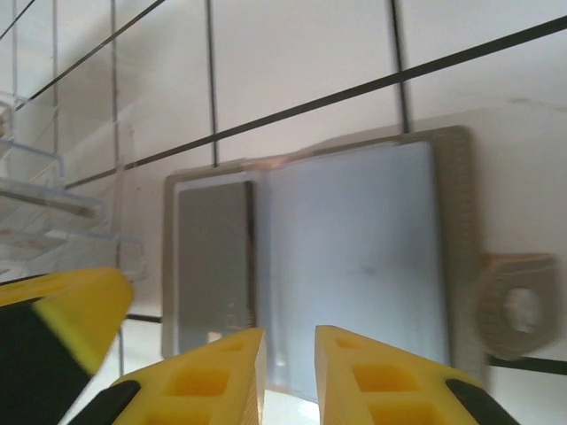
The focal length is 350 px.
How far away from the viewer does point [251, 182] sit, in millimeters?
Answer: 155 millimeters.
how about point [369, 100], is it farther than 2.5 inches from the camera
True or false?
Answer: True.
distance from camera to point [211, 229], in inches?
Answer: 6.7 inches.
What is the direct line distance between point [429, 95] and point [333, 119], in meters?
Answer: 0.038 meters.
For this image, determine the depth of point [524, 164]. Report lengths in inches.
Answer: 4.2 inches.
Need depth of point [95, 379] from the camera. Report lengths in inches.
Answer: 9.9 inches.
